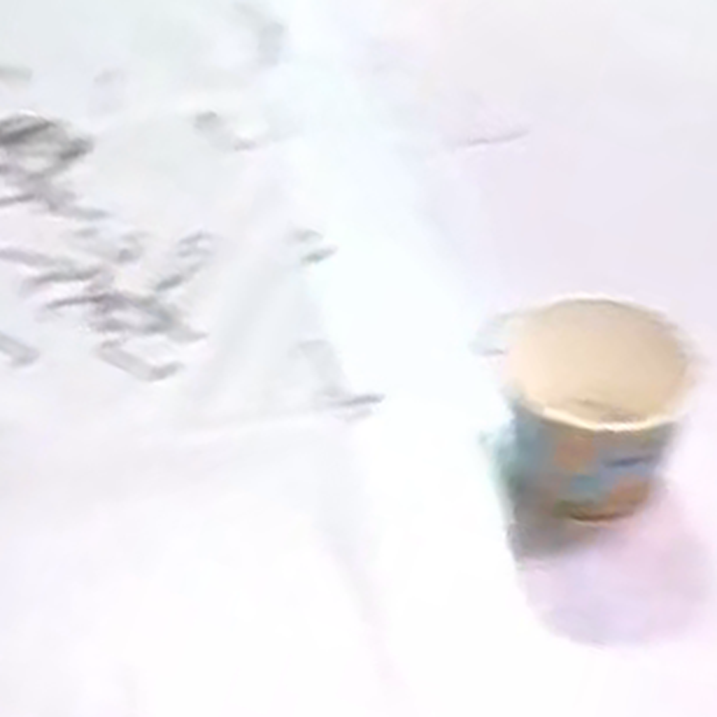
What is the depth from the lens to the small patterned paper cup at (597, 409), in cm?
72.8
